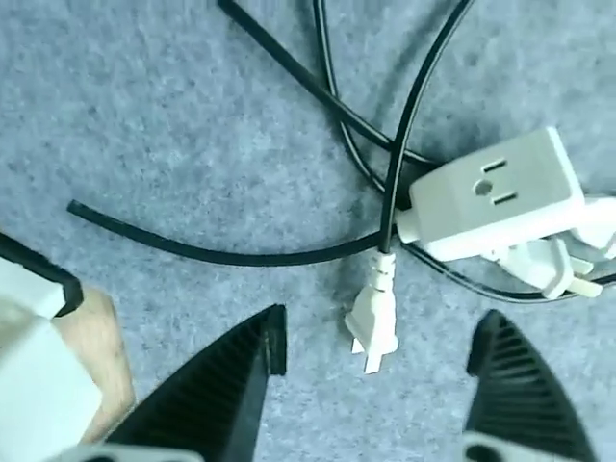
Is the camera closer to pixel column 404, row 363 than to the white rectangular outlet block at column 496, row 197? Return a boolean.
false
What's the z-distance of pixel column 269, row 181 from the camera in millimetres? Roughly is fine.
Roughly 163 mm from the viewpoint.
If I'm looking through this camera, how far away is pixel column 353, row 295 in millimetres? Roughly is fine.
Approximately 184 mm.
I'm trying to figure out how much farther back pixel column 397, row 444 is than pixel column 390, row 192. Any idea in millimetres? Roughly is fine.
by 67 mm
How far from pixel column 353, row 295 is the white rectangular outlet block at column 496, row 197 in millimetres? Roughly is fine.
About 72 mm, straight-line.
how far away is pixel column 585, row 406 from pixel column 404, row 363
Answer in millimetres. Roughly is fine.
100 mm or so.
